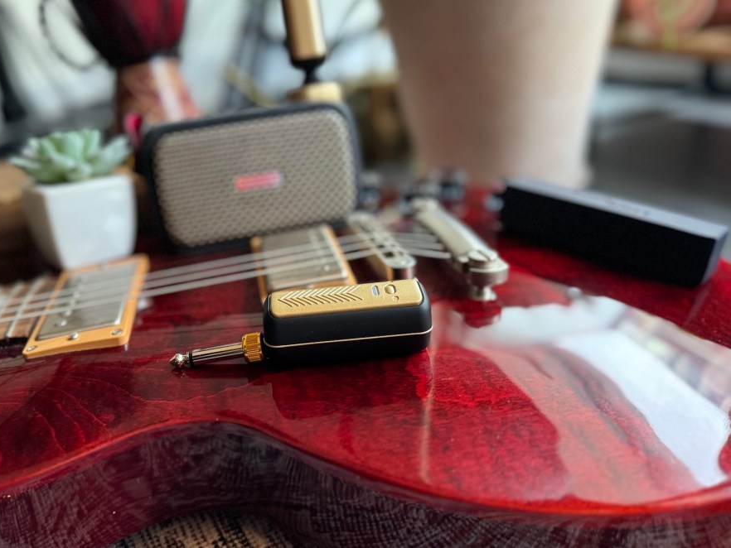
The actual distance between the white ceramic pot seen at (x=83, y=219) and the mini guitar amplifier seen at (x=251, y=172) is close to 9.8 cm.
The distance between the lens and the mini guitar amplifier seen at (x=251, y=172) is 41.0 cm.
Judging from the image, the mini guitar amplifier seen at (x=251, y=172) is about 12.0 cm long.
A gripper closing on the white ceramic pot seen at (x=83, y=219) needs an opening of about 6.1 cm.
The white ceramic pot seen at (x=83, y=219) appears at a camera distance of 40.4 cm.
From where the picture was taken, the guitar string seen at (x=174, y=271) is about 40.7 cm away.
